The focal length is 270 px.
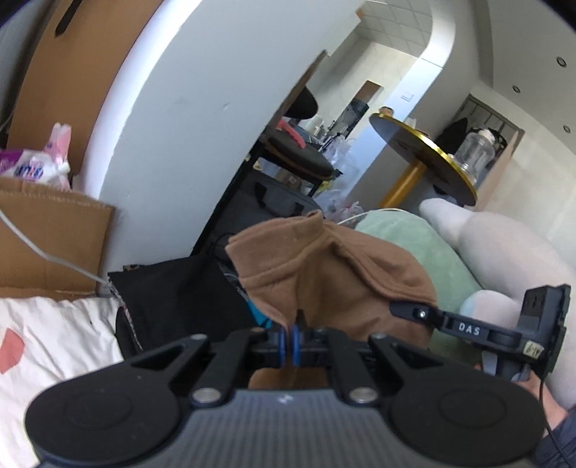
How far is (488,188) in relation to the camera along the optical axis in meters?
2.727

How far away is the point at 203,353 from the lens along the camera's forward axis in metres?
0.085

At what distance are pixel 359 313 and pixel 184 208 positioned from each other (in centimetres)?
37.4

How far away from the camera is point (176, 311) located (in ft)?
1.125

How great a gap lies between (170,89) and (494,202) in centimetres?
378.9

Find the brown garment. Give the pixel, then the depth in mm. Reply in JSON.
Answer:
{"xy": [324, 266], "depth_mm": 168}

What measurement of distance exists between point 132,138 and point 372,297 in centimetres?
35.6

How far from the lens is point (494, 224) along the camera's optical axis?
35.8cm

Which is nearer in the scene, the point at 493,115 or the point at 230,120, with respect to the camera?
the point at 230,120

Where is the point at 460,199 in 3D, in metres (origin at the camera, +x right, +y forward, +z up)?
(0.764, 0.982, 0.235)

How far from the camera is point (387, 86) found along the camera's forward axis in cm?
276.8

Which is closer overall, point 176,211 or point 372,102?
point 176,211

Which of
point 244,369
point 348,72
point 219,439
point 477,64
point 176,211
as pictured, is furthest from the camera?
point 348,72

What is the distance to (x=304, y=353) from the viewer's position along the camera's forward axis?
95 mm

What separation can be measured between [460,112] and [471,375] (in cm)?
360.2

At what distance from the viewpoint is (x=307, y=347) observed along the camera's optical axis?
0.318 feet

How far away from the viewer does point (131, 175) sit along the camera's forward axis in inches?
13.61

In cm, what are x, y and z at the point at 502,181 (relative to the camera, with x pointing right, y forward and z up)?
(278.6, 254.5, 92.9)
